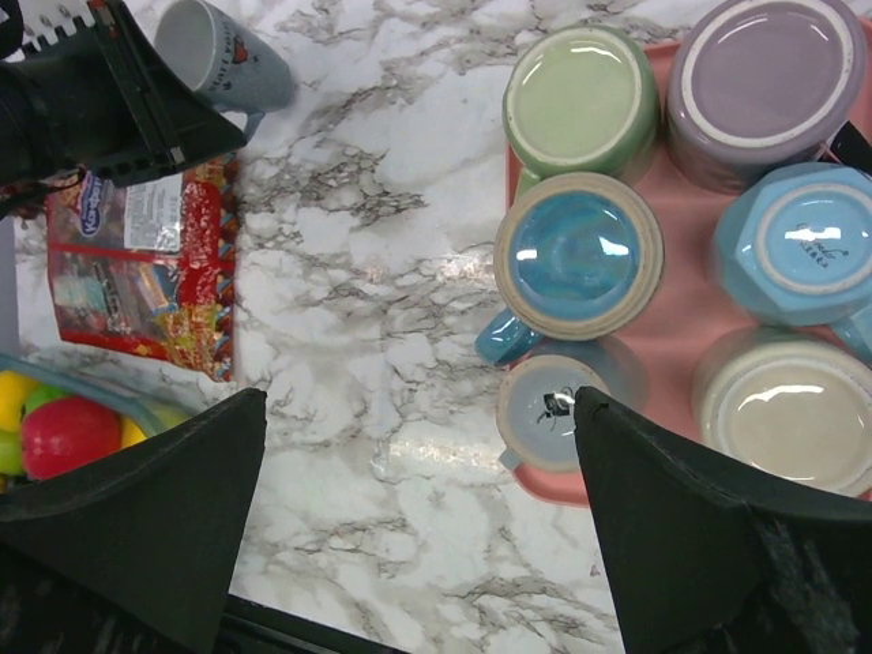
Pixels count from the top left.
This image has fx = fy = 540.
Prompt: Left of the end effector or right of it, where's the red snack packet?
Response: left

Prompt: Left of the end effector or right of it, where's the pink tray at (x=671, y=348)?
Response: right

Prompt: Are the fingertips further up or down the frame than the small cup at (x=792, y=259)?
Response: down

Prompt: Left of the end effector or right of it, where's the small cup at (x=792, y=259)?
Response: right

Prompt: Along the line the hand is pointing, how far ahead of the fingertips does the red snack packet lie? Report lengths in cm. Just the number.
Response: 28.7

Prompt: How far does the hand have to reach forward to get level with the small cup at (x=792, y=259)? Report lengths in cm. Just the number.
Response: 9.0

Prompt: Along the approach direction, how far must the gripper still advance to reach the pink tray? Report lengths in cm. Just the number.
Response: 13.7

